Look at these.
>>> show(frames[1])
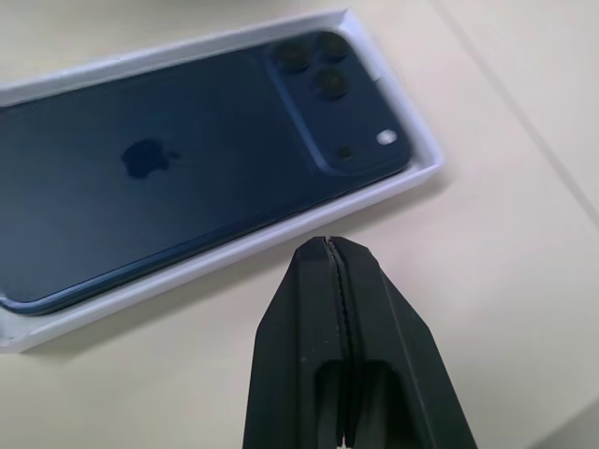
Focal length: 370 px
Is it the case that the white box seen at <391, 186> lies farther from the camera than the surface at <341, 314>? yes
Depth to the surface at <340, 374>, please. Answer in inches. 2.3 in
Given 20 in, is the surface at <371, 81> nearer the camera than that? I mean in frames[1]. yes
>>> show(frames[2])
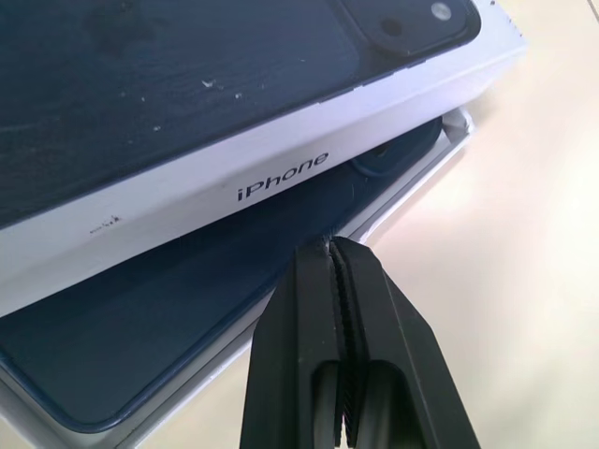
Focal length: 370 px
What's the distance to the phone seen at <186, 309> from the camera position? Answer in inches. 4.2 in
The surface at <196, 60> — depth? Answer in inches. 3.3 in
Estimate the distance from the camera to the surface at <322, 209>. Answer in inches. 4.9 in
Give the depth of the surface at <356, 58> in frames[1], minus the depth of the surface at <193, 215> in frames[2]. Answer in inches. 3.6 in
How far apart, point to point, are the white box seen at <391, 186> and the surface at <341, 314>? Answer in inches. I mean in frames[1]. 4.3 in
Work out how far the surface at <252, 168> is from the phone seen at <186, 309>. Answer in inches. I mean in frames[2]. 1.8 in
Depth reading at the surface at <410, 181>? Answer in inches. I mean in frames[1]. 6.6 in
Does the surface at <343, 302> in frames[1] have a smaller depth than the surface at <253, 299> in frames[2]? yes
